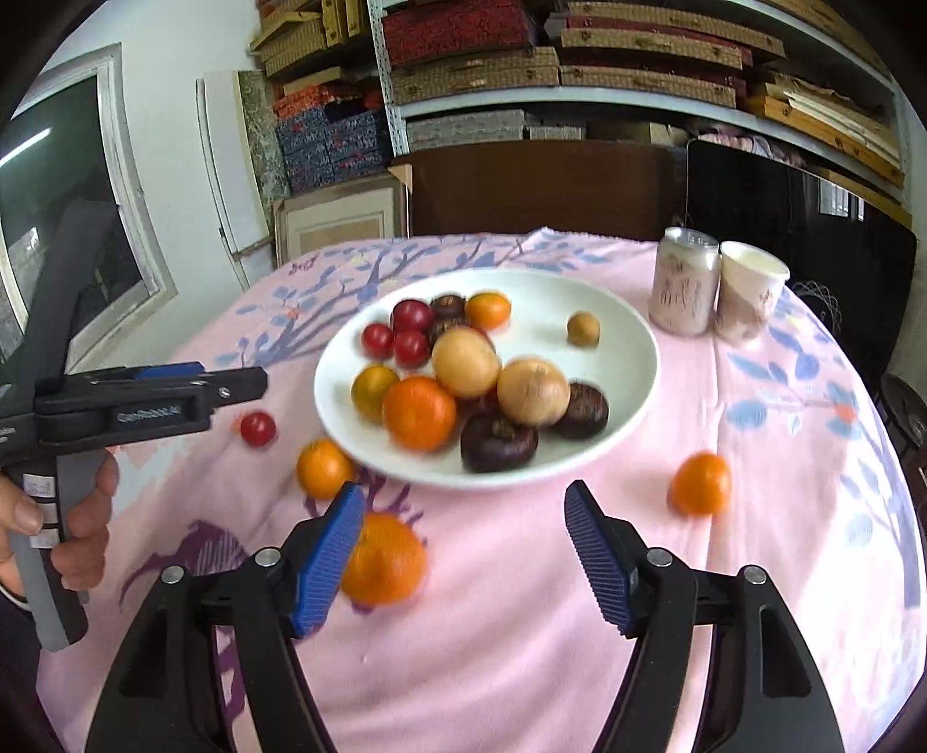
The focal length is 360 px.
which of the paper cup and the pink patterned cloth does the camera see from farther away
paper cup
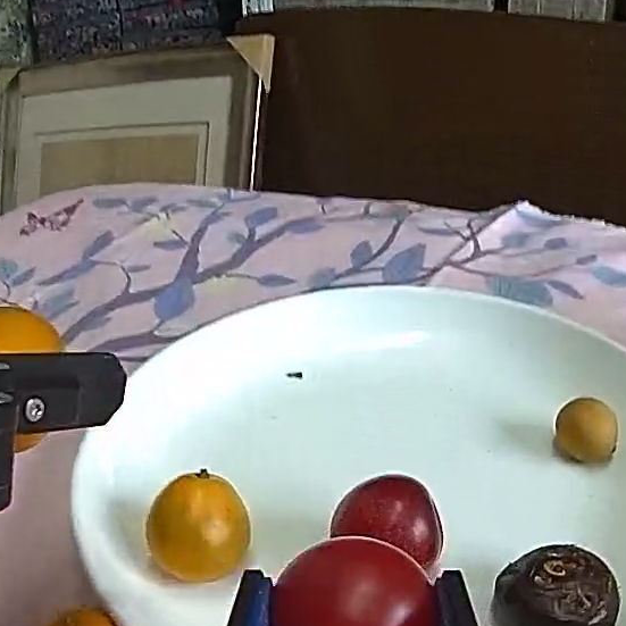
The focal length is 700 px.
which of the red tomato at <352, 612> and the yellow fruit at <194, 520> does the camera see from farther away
yellow fruit
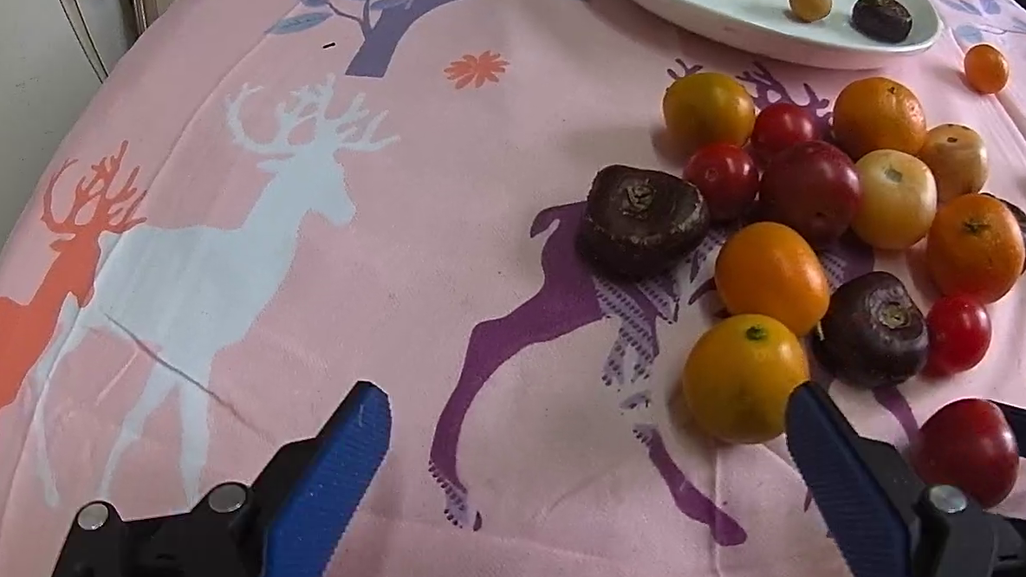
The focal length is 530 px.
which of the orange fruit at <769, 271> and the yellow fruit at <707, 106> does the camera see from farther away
yellow fruit
